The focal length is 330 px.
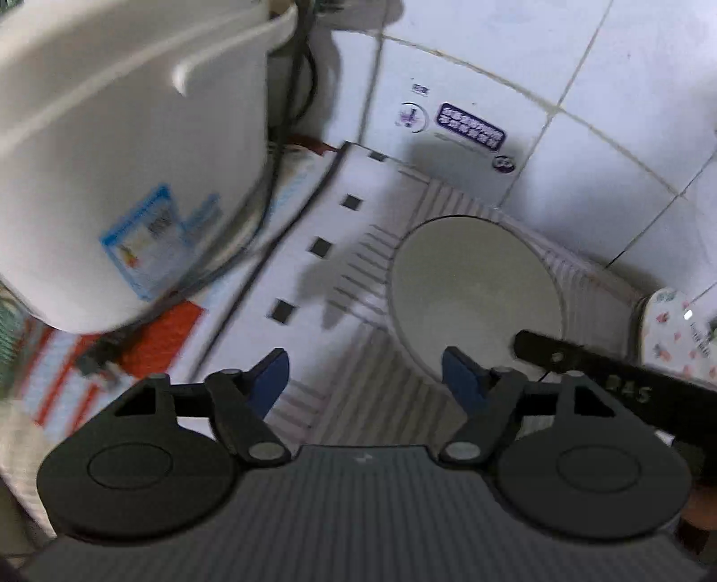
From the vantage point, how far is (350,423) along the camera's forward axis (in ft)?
0.65

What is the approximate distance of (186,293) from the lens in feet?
0.72

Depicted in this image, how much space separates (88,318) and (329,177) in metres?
0.22

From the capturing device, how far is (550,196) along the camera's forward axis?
27.6 cm

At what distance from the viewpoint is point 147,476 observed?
0.153 ft

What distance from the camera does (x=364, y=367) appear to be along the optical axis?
0.711 ft

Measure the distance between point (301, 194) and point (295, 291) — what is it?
0.09 metres

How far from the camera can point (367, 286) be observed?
245 mm

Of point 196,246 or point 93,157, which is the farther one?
point 196,246

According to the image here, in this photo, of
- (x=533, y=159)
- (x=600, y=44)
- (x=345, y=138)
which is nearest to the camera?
(x=600, y=44)

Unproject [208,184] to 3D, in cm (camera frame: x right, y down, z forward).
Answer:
(-8.9, -5.8, 18.1)

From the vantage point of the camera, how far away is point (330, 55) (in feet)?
0.82

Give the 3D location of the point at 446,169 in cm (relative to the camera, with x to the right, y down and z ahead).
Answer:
(8.4, -10.7, 30.2)

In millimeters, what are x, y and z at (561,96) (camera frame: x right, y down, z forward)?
(161, -146, 200)

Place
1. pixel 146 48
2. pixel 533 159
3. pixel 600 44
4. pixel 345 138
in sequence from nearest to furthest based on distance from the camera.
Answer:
pixel 146 48 → pixel 600 44 → pixel 533 159 → pixel 345 138

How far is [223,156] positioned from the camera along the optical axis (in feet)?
0.59

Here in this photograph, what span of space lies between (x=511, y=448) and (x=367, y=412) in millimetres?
154

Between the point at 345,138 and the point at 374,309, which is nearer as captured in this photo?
the point at 374,309

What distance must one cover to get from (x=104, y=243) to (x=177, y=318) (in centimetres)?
9.5

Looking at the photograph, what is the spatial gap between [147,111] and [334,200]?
18.3cm

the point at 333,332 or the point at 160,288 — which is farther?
the point at 333,332

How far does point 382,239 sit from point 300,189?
0.272ft

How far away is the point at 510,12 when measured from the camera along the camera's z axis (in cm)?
16.6
